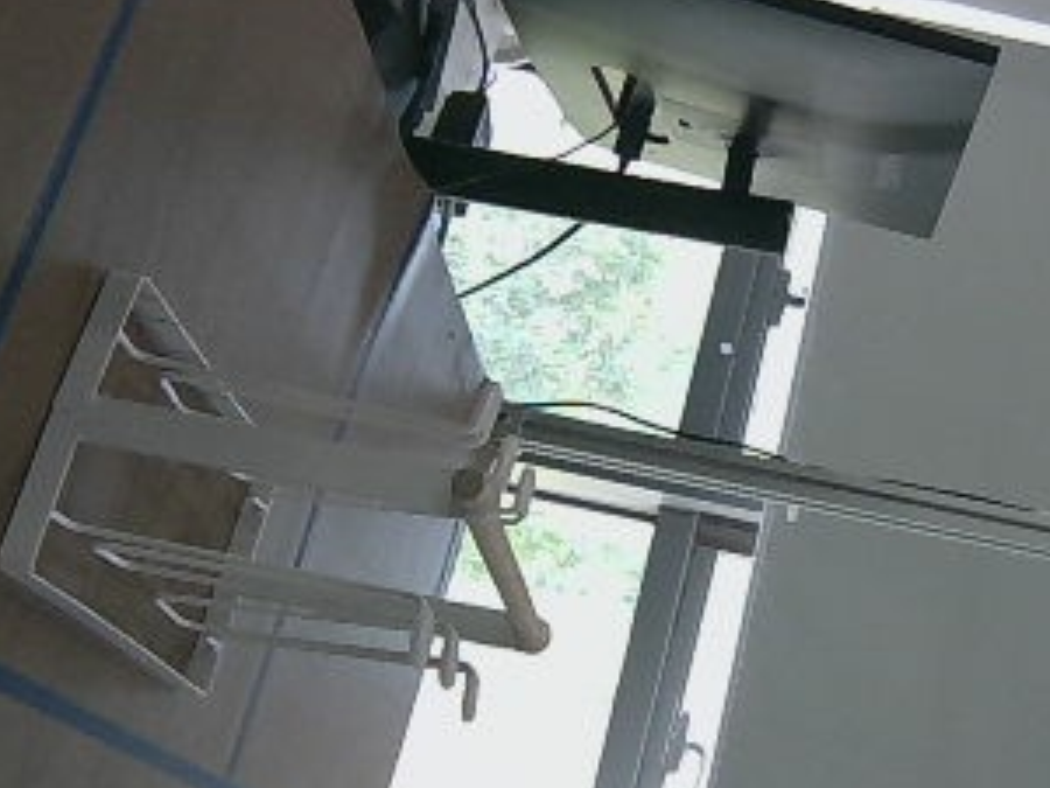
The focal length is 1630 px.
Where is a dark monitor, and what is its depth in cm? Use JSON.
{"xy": [799, 99], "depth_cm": 108.8}
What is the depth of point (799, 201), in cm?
133.8
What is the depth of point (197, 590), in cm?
81.5
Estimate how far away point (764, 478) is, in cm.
139.8
